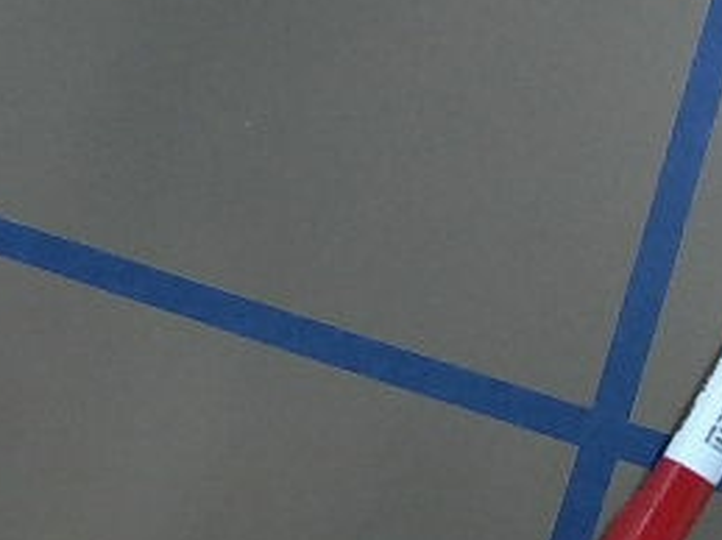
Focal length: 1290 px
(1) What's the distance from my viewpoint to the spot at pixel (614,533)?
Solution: 30.9 cm
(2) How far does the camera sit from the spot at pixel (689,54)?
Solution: 34.4 cm
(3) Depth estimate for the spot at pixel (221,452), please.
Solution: 33.9 cm
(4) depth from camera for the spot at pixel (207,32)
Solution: 36.9 cm
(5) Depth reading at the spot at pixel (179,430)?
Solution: 34.3 cm
